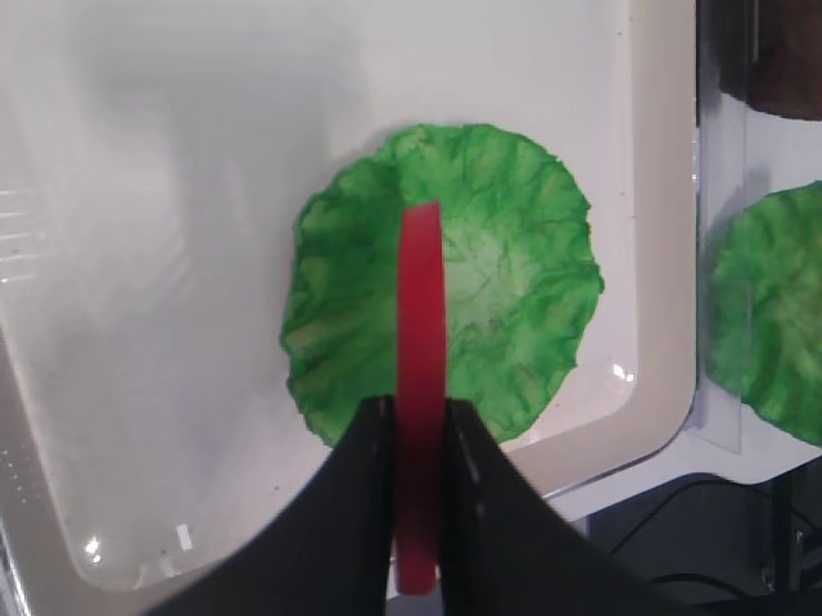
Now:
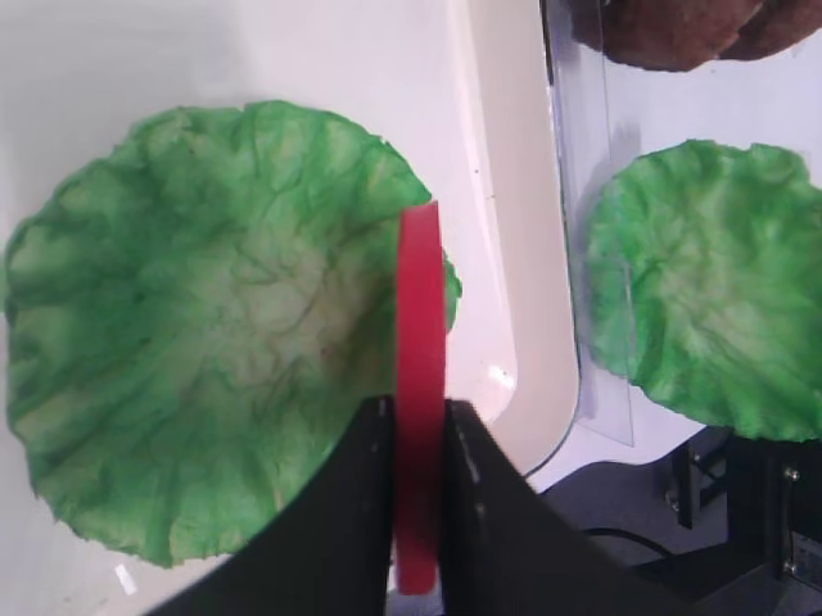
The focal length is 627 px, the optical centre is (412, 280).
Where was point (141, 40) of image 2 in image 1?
[390, 74]
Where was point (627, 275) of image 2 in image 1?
[748, 298]
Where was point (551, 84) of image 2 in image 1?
[698, 125]
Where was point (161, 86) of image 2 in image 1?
[397, 108]
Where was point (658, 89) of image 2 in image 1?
[791, 136]
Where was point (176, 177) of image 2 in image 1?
[409, 174]
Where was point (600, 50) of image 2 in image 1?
[743, 100]
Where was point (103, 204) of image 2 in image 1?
[361, 189]
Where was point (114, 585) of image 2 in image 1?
hidden
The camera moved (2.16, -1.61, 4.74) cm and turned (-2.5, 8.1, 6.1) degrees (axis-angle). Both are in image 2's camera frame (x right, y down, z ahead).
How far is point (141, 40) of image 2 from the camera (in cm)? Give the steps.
Same point in image 1: (390, 74)
Lens distortion: small
With the camera's turn undone = (390, 74) rotated by (2.5, -8.1, -6.1) degrees = (275, 48)
Disparity in x = 275 - 141 = 134 px
Pixels from centre = 275 - 412 = -137 px
Depth = (focal length × move right - pixels from centre × move ahead) / disparity = (627 × 2.16 - (-137) × 4.74) / 134 = (1354.32 - (-649.38)) / 134 = 2003.7 / 134 = 15.0 cm
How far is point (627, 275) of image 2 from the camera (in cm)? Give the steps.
Same point in image 1: (748, 298)
Lens distortion: small
With the camera's turn undone = (748, 298) rotated by (2.5, -8.1, -6.1) degrees = (640, 241)
Disparity in y = 241 - 275 = -34 px
Pixels from centre = 241 - 280 = -39 px
Depth = (focal length × move down - pixels from centre × move ahead) / disparity = (627 × (-1.61) - (-39) × 4.74) / (-34) = (-1009.47 - (-184.86)) / (-34) = -824.61 / (-34) = 24.3 cm
